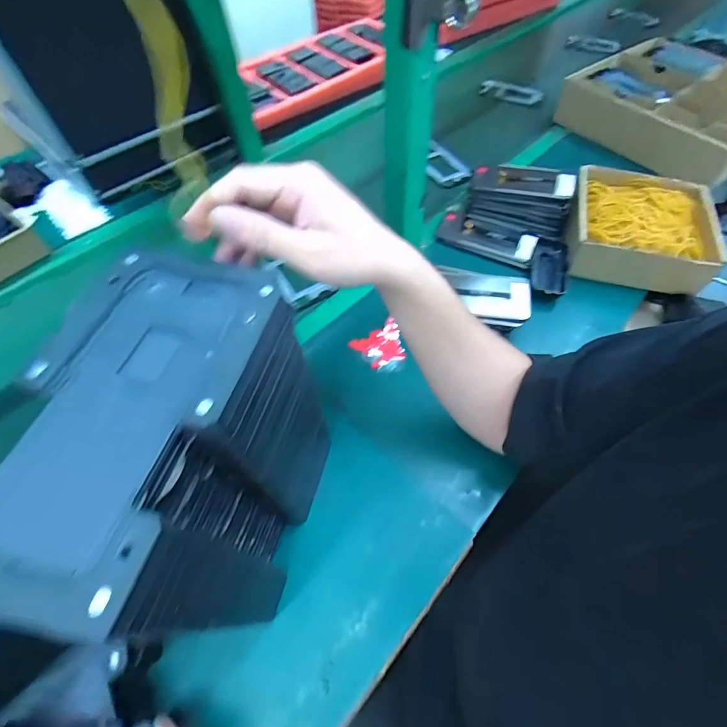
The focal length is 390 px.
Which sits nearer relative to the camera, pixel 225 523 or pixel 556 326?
pixel 225 523

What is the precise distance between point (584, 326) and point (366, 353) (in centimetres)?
32.2

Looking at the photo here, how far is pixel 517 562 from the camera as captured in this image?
353mm

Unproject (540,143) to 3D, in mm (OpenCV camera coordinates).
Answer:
(390, -483, 806)

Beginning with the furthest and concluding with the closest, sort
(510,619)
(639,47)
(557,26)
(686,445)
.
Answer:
(557,26), (639,47), (510,619), (686,445)

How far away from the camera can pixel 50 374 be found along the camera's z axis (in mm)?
218

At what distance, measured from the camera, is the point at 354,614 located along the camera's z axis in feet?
1.306

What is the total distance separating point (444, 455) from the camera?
0.469 meters

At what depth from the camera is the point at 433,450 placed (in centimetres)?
47.3

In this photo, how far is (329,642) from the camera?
38.6cm

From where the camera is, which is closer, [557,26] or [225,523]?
[225,523]

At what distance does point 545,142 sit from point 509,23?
0.773 m

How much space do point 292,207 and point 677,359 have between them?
0.905 ft

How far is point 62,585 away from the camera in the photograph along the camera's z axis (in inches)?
6.64

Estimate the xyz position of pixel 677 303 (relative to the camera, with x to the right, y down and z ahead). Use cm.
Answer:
(47.6, -9.1, 55.8)

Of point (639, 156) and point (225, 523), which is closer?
point (225, 523)

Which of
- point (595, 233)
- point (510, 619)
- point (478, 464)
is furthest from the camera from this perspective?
point (595, 233)

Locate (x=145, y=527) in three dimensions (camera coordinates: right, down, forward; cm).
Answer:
(-9.0, 6.8, 17.7)

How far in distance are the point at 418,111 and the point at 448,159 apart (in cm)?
40.8

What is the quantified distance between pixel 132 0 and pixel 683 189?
750 millimetres

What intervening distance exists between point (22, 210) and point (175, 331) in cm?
68.7

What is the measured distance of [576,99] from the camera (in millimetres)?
729

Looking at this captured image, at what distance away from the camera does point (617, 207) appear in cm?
57.3
